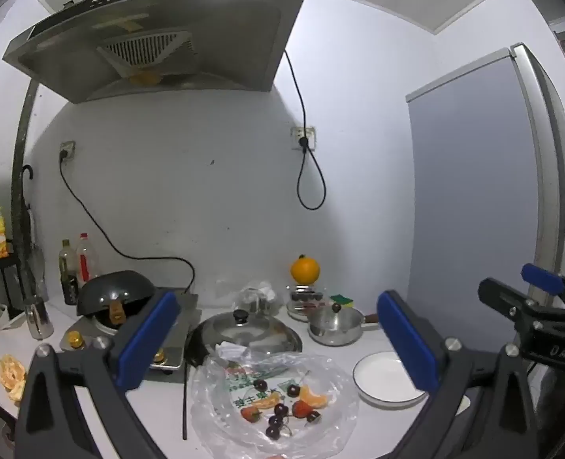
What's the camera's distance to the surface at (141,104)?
It's about 73.7cm away.
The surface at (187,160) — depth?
80.0cm, roughly.
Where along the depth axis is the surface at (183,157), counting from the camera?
I'd say 79.6cm.
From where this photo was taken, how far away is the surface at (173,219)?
I'd say 80.9cm.
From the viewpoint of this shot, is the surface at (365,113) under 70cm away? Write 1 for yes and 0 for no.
0
